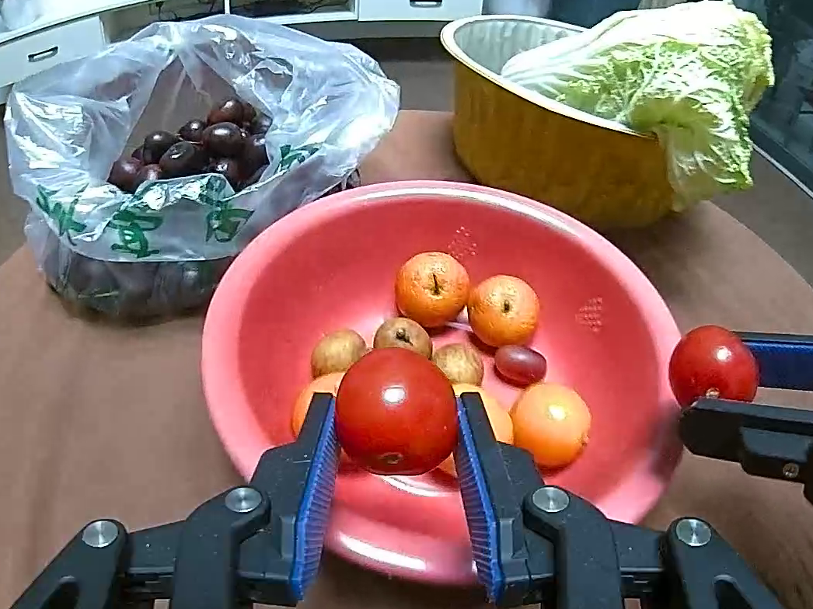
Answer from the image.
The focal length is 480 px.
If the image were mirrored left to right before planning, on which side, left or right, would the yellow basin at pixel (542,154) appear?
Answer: left
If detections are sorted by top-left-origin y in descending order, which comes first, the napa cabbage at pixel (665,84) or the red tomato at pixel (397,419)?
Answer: the red tomato
